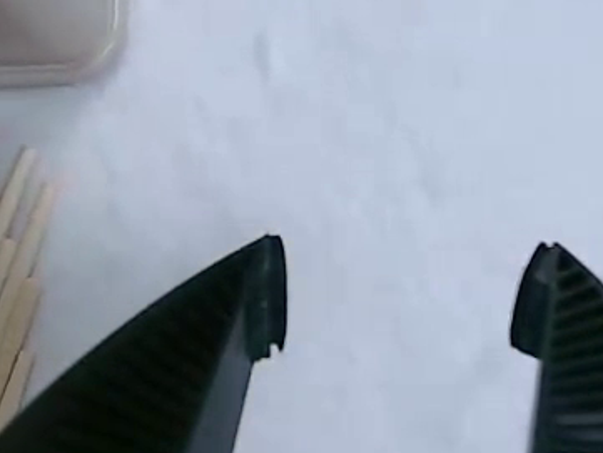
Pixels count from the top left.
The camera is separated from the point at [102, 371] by 0.10 m.
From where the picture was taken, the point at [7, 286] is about 0.24 m away.
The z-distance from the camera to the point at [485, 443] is 0.21 m.
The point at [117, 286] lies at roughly 0.23 m from the camera.
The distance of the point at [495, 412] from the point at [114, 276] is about 0.12 m.
